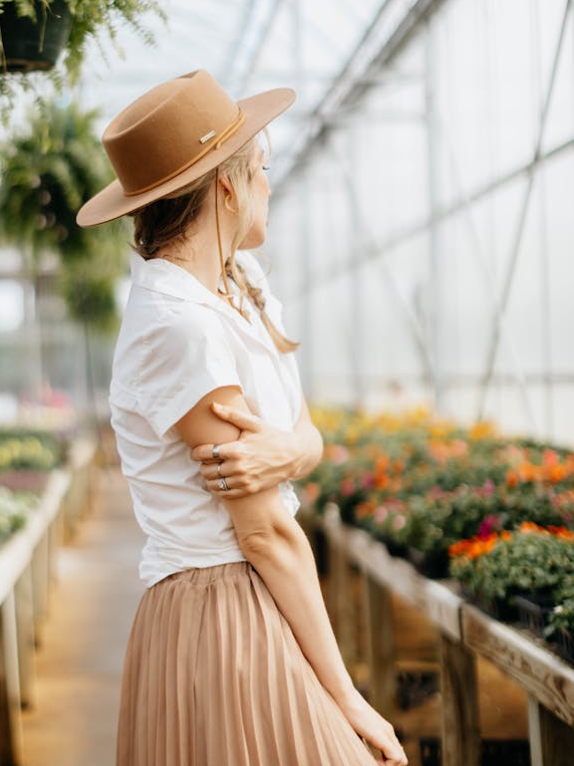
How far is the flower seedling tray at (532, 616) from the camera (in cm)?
235.5
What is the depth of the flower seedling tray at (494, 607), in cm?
250.4
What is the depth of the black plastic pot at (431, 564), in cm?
316.6
